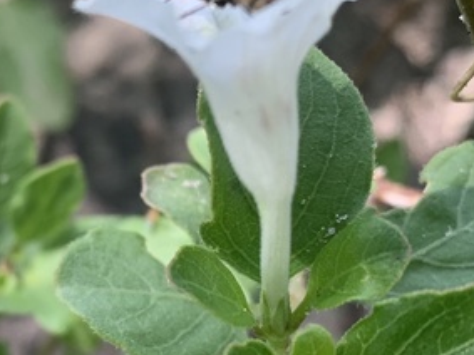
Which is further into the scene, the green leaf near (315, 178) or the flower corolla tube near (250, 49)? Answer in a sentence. In this photo, of the green leaf near (315, 178) and the flower corolla tube near (250, 49), the more distant one is the green leaf.
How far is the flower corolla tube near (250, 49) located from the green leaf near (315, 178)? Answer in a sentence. From the flower corolla tube near (250, 49) to the green leaf near (315, 178) it is 2.7 cm.
